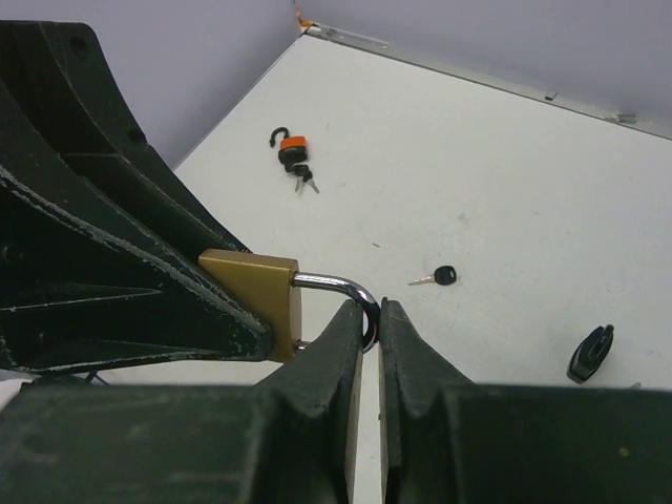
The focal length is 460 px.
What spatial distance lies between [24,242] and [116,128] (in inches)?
1.66

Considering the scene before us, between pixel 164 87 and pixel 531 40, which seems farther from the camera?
pixel 164 87

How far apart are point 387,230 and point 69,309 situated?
0.531 metres

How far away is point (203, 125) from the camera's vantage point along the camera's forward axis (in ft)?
2.833

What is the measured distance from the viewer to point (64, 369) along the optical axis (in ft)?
0.471

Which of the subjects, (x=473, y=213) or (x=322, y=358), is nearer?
(x=322, y=358)

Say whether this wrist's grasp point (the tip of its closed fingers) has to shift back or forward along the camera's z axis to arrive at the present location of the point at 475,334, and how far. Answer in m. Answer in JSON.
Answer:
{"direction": "forward", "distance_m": 0.397}

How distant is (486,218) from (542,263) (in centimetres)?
9.7

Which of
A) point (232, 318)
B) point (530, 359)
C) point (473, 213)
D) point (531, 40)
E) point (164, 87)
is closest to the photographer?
point (232, 318)

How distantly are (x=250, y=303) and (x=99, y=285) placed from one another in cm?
4.2

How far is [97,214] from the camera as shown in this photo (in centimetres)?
12.4

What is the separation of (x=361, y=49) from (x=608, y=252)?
22.52 inches

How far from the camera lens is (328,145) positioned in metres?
0.747

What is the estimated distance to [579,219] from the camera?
1.936 feet

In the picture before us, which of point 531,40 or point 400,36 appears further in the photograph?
point 400,36

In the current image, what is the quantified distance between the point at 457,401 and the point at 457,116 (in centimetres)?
75.1

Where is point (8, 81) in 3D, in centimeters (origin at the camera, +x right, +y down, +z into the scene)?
(-9.0, -4.7, 13.3)

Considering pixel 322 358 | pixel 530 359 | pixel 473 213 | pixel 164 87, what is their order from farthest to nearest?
1. pixel 164 87
2. pixel 473 213
3. pixel 530 359
4. pixel 322 358

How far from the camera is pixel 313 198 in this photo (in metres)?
0.699

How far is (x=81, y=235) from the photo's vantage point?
125mm

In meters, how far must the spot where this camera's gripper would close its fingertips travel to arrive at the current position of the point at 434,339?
0.429

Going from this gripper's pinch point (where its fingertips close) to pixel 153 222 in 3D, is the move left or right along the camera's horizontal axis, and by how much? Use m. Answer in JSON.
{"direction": "left", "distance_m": 0.066}

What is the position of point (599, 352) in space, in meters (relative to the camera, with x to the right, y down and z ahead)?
(0.265, 0.101, 0.436)

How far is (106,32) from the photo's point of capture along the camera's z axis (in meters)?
0.669

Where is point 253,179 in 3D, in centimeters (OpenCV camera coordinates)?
(-13.0, -11.7, 74.2)

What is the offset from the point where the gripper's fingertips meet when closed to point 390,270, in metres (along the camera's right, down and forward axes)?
(0.064, 0.007, 0.464)

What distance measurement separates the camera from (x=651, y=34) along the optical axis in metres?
0.566
